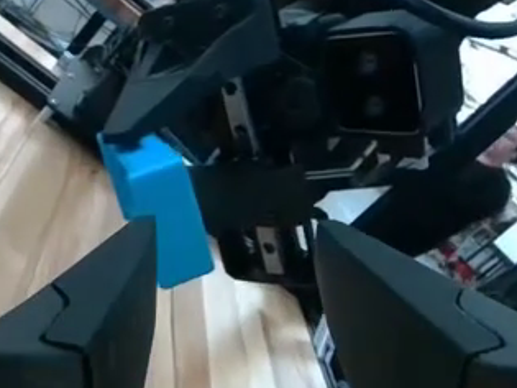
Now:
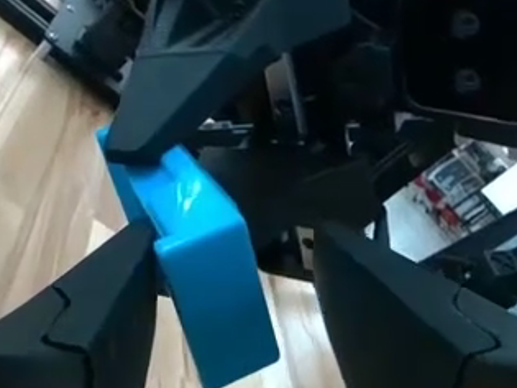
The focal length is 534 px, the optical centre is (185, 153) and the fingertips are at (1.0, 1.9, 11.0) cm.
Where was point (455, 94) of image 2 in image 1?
[367, 116]
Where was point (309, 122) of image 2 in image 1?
[261, 142]
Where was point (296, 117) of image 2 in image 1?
[250, 137]
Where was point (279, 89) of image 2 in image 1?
[237, 117]
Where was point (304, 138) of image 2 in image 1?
[257, 155]
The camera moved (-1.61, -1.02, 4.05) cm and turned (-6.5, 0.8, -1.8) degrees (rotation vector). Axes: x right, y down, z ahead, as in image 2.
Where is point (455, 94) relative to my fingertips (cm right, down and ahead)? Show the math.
In image 1: (367, 116)
Lens distortion: small
Corrected for the turn = (367, 116) rotated by (6.5, -0.8, 1.8) degrees = (363, 60)
Shift in x = 363 - 455 = -92 px
Pixels from centre = 363 - 185 = 178 px
Depth = (focal length * move right - pixels from centre * move ahead) / shift = (534 * (-1.61) - 178 * 4.05) / (-92) = (-859.74 - 720.9) / (-92) = -1580.64 / (-92) = 17.2 cm
Right of the camera = (x - centre x) * depth / focal length = (455 - 185) * 17.2 / 534 = 8.7 cm
Down from the camera = (y - centre y) * depth / focal length = (94 - 153) * 17.2 / 534 = -1.9 cm
From the fingertips = (right, down, depth) - fingertips = (8.7, -1.9, 17.2) - (1.0, 1.9, 11.0) = (7.7, -3.8, 6.2) cm
Between the fingers? no
